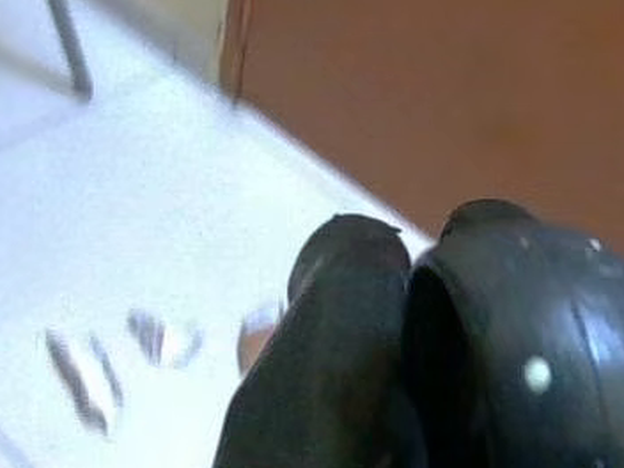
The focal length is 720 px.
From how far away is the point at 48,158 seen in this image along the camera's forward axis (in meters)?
1.019

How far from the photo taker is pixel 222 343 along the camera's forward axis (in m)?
0.890

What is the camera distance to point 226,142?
3.624 ft

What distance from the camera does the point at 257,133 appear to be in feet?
3.713

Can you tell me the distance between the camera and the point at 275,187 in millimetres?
1062

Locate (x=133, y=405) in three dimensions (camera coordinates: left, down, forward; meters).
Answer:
(0.197, 0.191, 0.826)

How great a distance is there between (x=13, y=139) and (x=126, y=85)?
0.200 metres

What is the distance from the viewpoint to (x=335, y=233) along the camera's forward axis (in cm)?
8.7

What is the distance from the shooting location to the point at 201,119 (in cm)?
113.0

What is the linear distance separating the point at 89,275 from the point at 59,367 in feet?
0.421

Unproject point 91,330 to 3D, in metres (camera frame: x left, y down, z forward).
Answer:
(0.259, 0.113, 0.874)

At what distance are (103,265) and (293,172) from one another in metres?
0.312

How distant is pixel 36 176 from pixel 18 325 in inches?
9.12

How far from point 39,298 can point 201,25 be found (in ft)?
1.620

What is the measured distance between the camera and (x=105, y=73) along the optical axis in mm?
1158

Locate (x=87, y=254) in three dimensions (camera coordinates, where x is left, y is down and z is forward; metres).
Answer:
(0.284, 0.025, 0.937)

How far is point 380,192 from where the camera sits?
3.458ft
